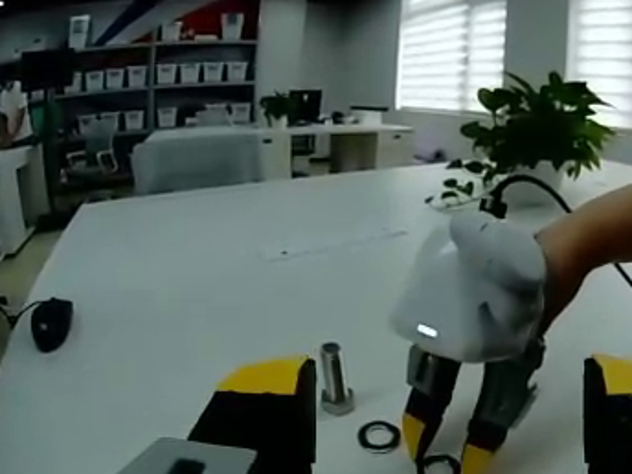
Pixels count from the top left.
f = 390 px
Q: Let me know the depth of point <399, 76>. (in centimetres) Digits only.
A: 431
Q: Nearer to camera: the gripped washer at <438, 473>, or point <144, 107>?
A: gripped washer at <438, 473>
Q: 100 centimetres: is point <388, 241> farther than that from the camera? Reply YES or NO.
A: NO
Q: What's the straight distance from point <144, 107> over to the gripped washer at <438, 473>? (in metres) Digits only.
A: 4.89
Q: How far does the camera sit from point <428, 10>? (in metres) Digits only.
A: 3.65
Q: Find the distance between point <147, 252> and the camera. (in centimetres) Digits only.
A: 70
